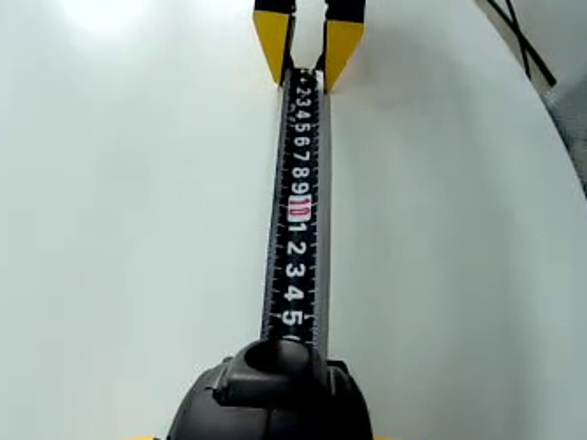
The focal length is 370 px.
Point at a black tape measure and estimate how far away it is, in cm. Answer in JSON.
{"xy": [296, 305], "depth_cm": 14.5}
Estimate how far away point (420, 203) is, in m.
0.174
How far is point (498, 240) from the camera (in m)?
0.165
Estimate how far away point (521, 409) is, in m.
0.131
